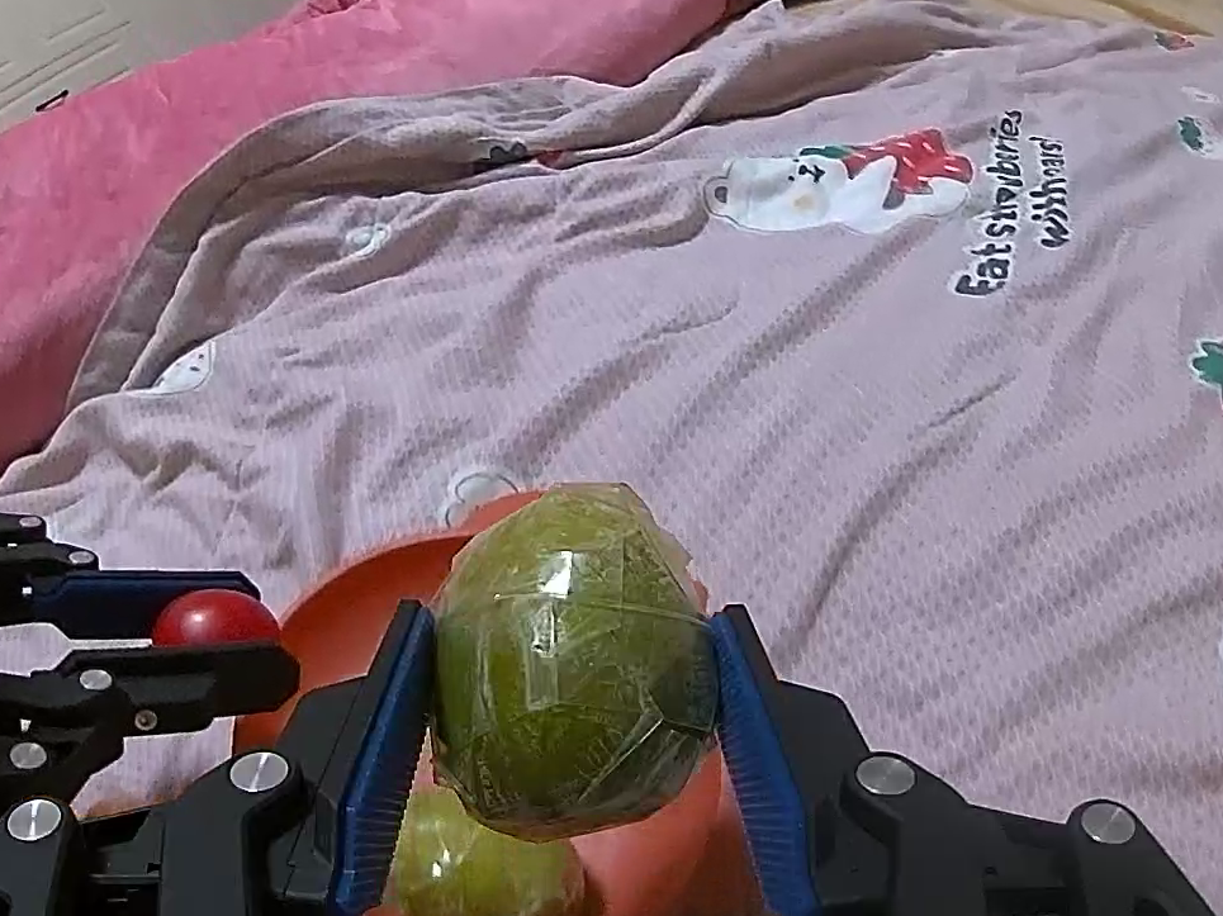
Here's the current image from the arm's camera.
After rotating the picture a whole turn, is the green fruit at (576, 705) on the left or right of the tomato at (195, 618)?
right
Which direction word would mislead someone about where the tomato at (195, 618) is relative to the green fruit at (576, 705), left or right?
right
Would it be correct to say the tomato at (195, 618) sits farther from the lens than the green fruit at (576, 705)?
yes
Of the tomato at (195, 618) and the green fruit at (576, 705), is the tomato at (195, 618) the one that isn't nearer the camera?
yes
